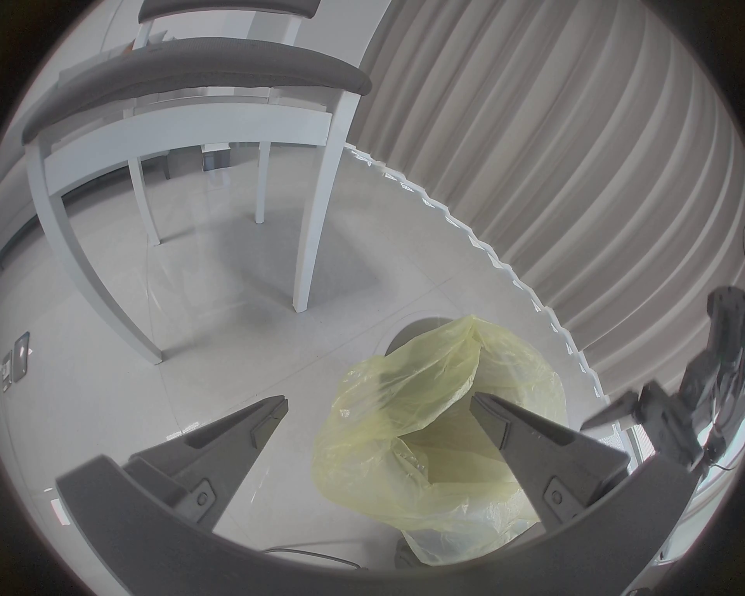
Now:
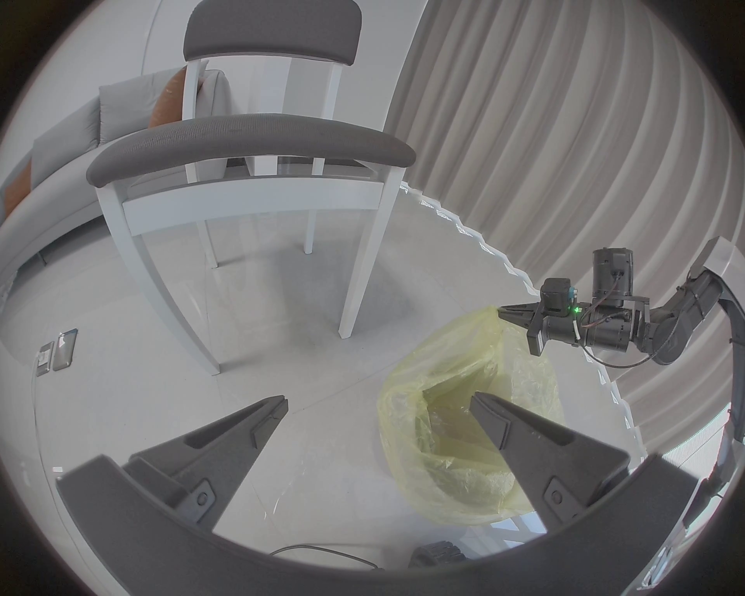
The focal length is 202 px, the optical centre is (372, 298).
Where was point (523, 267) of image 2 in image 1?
[488, 239]
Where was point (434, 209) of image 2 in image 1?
[398, 182]
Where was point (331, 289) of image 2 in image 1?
[285, 260]
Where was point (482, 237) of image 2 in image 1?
[447, 209]
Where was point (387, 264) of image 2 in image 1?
[347, 233]
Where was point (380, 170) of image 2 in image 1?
[329, 102]
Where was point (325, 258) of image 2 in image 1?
[278, 227]
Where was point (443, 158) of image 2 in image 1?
[408, 128]
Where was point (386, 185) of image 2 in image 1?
[335, 116]
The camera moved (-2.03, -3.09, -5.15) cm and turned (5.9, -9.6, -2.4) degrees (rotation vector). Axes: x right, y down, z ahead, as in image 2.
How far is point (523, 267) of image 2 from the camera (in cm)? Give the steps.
Match in image 1: (488, 239)
Lens distortion: too large to triangulate
Depth by eye ≈ 110.8 cm
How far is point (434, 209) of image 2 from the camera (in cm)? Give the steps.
Match in image 1: (398, 182)
Lens distortion: too large to triangulate
Depth by eye ≈ 148.5 cm
